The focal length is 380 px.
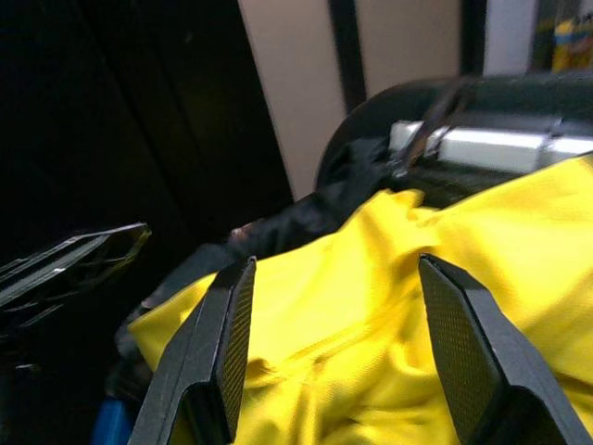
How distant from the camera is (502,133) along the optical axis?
0.288 meters

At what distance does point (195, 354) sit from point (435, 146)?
28.4cm

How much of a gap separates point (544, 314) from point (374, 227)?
0.325 ft

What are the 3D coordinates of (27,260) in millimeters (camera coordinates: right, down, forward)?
(-108, 17, 149)

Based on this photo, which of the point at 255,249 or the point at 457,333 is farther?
the point at 255,249

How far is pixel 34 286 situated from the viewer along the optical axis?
5.70 inches

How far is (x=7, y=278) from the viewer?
14.3 cm

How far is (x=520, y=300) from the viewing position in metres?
0.137

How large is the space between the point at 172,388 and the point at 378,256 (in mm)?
150

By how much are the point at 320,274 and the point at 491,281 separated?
0.308ft

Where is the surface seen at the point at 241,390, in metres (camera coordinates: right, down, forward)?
(-0.013, 0.040, 0.087)

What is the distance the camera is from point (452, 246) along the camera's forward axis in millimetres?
176

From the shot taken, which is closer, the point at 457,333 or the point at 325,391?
the point at 457,333

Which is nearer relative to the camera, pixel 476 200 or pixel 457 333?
pixel 457 333

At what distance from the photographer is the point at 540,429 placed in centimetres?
6.4

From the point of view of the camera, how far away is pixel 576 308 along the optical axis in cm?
13.2

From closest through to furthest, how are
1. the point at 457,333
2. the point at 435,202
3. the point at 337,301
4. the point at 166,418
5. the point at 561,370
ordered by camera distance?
the point at 166,418
the point at 457,333
the point at 561,370
the point at 337,301
the point at 435,202

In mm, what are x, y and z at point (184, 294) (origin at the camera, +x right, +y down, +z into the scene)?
(-63, 43, 210)

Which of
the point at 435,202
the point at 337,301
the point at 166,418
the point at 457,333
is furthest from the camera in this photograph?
the point at 435,202

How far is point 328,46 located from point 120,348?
2.581 feet

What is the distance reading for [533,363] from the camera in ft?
0.227

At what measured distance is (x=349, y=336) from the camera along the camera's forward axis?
0.175m

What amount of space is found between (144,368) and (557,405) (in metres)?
0.221
